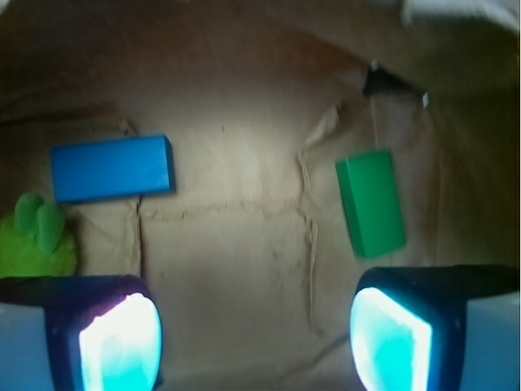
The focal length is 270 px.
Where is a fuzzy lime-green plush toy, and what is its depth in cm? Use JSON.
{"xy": [33, 239], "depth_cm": 12.9}
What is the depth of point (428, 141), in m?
0.191
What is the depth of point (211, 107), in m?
0.170
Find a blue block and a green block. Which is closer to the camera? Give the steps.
Blue block: at (112, 169), depth ~ 14.6 cm
Green block: at (370, 204), depth ~ 16.9 cm
Comparison: 14.6 < 16.9
Closer: blue block
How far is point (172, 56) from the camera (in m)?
0.168
